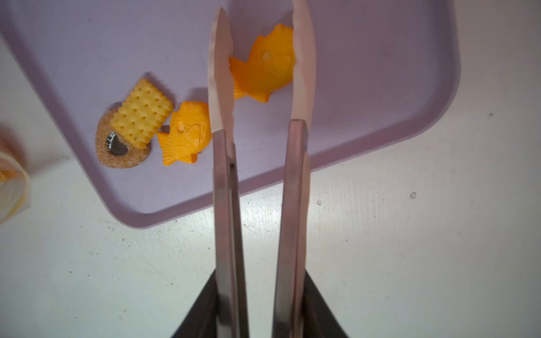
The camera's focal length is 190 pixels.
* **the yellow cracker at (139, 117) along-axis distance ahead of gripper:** 0.102 meters
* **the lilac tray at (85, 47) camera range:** 0.165 meters
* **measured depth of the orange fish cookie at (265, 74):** 0.145 meters
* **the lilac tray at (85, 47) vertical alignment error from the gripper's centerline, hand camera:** 0.103 meters up
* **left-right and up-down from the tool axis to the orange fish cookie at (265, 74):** 0.001 meters to the right; 0.083 meters up
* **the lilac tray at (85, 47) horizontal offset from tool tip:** 0.156 meters to the left
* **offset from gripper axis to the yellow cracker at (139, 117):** 0.108 meters to the left; 0.051 meters up
